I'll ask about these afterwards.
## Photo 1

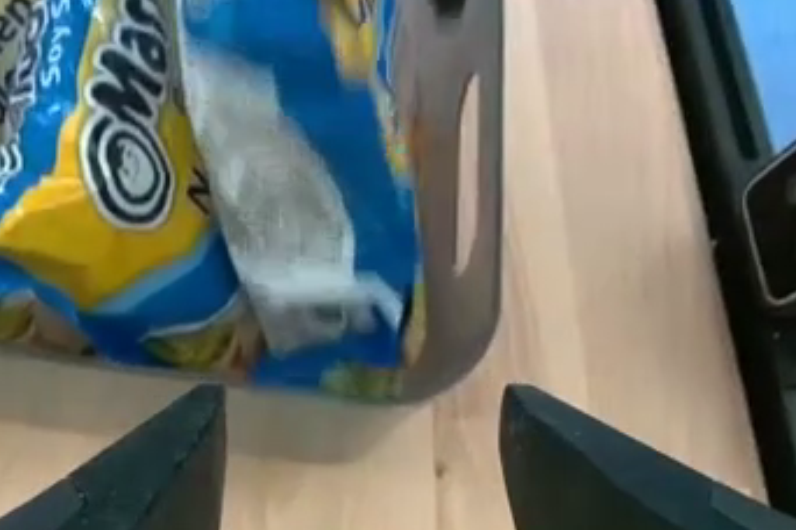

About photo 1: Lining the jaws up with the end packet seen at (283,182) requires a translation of 0.012 m to the left and 0.028 m up.
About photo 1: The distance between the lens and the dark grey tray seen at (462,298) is 0.235 m.
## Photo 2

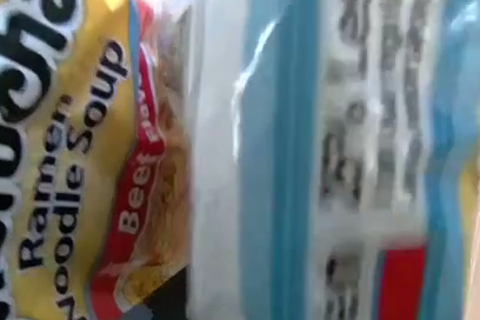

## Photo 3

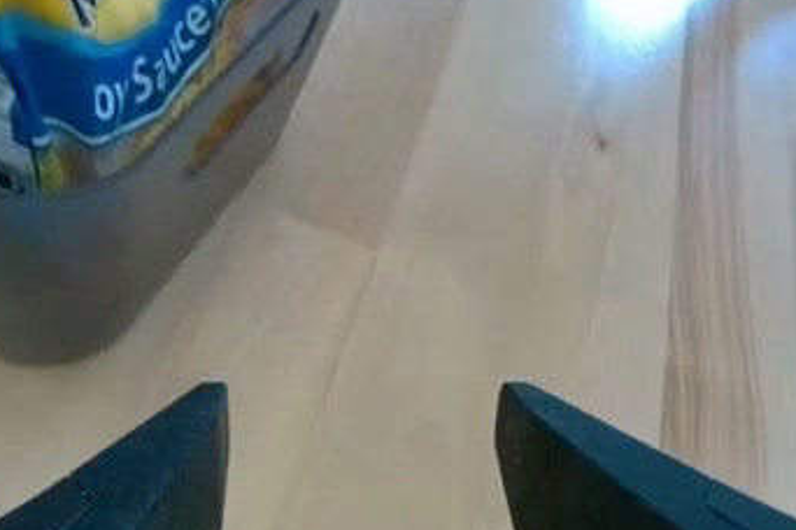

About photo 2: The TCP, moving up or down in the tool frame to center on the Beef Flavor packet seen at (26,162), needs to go 0.038 m up.
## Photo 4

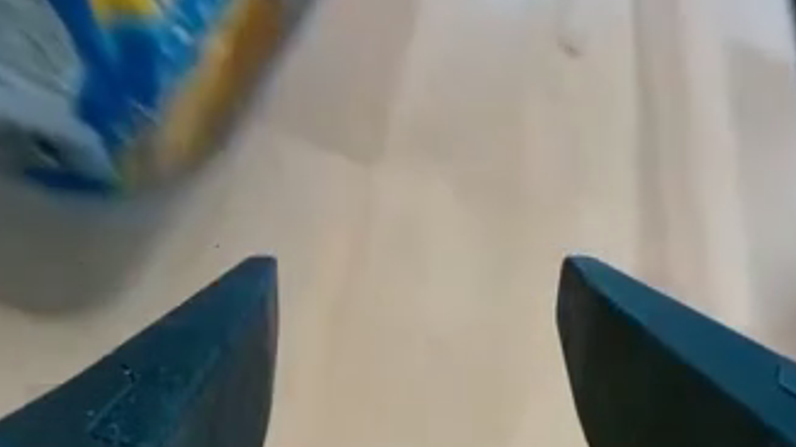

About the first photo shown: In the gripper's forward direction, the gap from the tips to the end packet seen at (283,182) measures 0.029 m.
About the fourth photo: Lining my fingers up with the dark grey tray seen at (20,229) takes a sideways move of 0.090 m to the left.
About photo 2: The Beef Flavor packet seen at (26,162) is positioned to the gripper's left.
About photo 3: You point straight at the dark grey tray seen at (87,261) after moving 0.051 m to the left and 0.007 m up.
